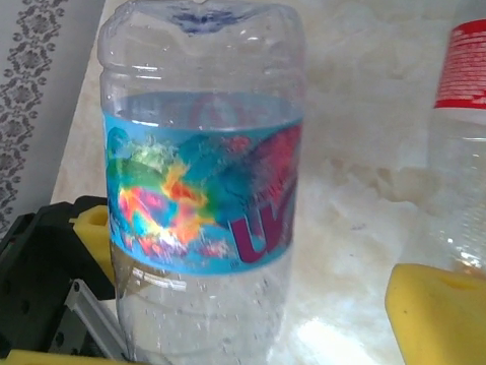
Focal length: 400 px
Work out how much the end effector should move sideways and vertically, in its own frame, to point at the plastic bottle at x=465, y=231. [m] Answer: Move the gripper 0.167 m right and 0.085 m down.
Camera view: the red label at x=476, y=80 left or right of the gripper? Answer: Easy: right.
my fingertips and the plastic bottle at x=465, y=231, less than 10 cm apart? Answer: no
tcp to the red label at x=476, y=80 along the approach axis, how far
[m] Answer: About 0.118 m, forward only.
